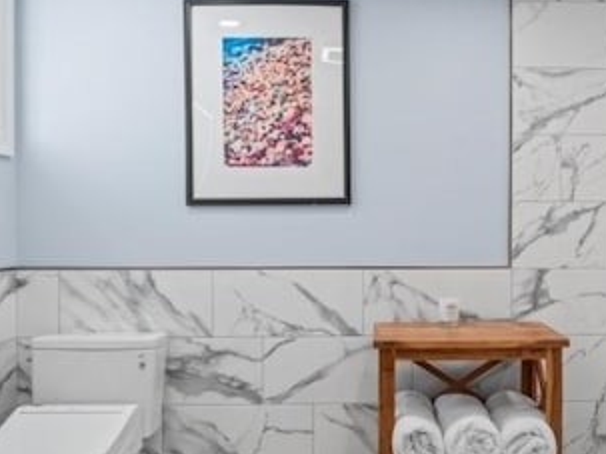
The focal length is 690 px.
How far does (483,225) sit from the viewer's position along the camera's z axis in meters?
2.69

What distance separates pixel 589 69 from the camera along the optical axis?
2643 millimetres

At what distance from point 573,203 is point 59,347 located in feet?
6.68

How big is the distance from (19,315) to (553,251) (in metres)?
2.13

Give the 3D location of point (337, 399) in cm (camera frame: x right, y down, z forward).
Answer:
(14, 69, 273)

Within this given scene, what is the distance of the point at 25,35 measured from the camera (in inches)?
115

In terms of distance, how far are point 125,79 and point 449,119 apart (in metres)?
1.29

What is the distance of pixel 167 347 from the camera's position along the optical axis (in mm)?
2803

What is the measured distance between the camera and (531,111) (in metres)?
2.67

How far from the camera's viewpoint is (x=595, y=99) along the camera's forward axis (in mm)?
2638

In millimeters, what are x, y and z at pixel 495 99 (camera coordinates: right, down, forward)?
(777, -517, 2696)

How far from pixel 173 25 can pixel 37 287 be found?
1163mm

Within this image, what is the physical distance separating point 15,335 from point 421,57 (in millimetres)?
1938

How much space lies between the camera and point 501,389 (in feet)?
8.68

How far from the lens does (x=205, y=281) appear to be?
9.21 feet

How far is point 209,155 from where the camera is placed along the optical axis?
111 inches

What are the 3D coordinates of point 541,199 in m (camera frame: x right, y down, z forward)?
(0.96, -0.11, 2.65)

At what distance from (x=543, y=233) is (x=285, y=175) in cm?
106
